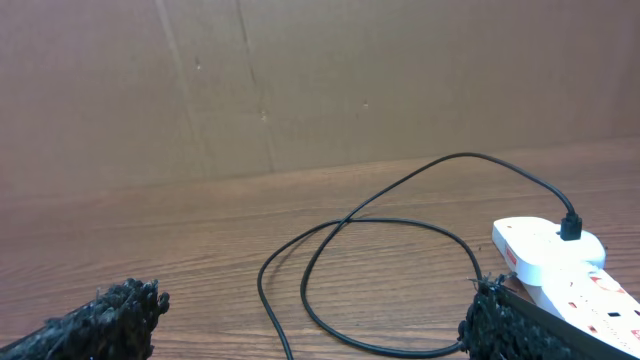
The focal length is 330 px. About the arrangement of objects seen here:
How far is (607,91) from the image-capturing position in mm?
536

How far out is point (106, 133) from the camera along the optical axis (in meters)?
0.661

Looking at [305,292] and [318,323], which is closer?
[318,323]

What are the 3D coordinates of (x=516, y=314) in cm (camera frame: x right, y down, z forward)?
(4.7, 3.2, 7.5)

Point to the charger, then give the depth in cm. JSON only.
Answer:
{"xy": [571, 228], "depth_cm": 27.2}

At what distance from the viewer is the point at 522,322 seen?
0.073m

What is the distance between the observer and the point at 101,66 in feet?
1.983

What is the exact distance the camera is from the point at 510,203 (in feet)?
1.440

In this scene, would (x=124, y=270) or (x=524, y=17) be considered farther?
(x=524, y=17)

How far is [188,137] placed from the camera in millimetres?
647

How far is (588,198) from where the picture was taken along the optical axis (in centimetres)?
42.1

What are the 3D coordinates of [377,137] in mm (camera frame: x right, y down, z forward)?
(113, -77, 609)

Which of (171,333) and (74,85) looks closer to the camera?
(171,333)

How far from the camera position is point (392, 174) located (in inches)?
22.47

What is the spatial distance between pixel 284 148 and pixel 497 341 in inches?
22.59

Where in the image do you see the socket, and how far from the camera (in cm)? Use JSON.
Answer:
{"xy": [545, 250], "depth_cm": 27.6}

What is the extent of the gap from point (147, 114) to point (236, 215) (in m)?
0.296

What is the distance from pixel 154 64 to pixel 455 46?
0.531 m

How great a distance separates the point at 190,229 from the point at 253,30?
0.348m
